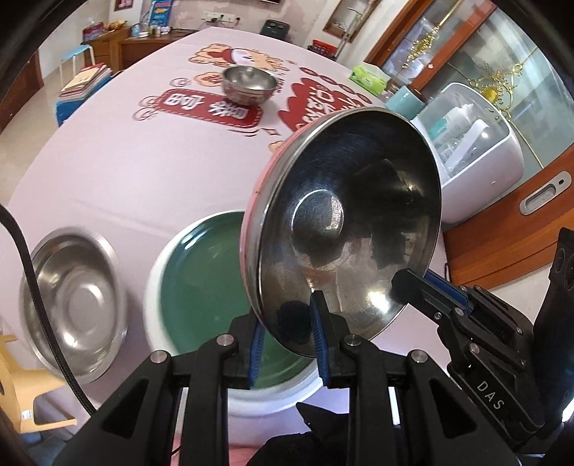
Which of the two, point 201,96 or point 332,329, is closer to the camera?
point 332,329

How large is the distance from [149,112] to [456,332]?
474 millimetres

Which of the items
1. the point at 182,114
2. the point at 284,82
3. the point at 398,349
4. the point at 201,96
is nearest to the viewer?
the point at 398,349

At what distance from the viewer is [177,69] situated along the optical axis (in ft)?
1.165

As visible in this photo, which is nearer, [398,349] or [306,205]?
[306,205]

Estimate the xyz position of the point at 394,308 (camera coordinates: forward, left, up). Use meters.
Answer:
(0.139, -0.077, -0.046)

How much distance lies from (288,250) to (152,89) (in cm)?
45.9

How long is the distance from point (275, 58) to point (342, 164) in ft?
2.230

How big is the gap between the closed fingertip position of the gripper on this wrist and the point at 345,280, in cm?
4.3

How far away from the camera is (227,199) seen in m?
0.276

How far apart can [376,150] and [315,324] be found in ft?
0.316

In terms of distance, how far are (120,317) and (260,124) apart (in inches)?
14.21

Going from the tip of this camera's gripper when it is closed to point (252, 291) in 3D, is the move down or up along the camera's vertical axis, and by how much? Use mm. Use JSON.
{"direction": "up", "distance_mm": 18}

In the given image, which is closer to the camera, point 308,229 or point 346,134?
point 346,134

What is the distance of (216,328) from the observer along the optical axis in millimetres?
184

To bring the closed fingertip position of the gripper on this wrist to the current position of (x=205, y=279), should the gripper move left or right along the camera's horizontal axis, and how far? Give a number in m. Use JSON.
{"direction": "left", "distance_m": 0.074}

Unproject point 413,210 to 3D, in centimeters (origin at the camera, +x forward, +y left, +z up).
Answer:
(12.4, -8.2, 2.1)

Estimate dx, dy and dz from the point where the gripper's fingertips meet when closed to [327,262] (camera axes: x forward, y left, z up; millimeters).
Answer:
(11, -27, 23)

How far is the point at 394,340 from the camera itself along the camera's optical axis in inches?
11.11

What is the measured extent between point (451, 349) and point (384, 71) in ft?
5.595

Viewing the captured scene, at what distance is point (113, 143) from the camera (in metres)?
0.241

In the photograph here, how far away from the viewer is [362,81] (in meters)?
0.625

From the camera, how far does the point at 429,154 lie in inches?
3.65

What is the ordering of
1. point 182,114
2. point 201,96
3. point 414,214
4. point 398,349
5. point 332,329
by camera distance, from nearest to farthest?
point 332,329 → point 414,214 → point 398,349 → point 182,114 → point 201,96

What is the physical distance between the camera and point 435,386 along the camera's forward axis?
48 mm

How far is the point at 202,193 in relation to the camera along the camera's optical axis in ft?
0.874

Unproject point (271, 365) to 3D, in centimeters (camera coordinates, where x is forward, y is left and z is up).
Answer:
(18.9, 1.4, -11.7)
